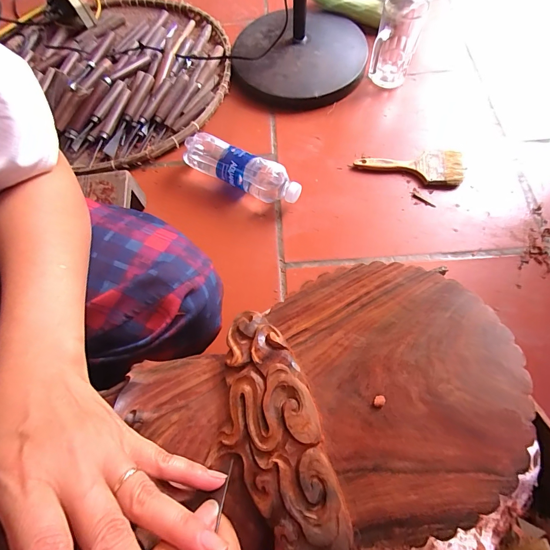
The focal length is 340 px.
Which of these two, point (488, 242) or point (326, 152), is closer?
point (488, 242)

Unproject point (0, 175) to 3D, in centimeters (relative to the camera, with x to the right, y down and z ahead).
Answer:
(-21.2, -7.7, 26.3)

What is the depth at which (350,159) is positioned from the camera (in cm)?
60.1

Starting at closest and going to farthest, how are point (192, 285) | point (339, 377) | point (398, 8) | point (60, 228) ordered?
point (339, 377), point (60, 228), point (192, 285), point (398, 8)

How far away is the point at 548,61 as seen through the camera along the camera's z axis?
3.541 ft

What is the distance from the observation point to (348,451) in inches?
7.84

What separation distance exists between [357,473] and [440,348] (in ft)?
0.300

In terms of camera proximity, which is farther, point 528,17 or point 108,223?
point 528,17

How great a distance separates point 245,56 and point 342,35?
0.198 m

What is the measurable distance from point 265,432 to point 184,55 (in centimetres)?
77.7

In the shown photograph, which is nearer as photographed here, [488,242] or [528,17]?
[488,242]

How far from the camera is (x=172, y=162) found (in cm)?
62.7

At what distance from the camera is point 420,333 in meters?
0.226

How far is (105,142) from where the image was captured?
63.1 centimetres

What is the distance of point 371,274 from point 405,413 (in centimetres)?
10.3

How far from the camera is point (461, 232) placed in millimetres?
530

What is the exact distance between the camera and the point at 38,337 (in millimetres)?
226

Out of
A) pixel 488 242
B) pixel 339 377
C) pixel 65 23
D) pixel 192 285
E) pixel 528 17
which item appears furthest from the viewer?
pixel 528 17

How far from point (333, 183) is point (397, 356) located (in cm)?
42.5

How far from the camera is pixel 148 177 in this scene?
0.621 m

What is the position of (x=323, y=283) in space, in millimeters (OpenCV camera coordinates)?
(39, 7, 275)

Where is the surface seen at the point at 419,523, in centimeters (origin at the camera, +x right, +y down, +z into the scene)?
(7.5, 12.9, 17.7)

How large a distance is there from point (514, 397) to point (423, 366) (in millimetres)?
49
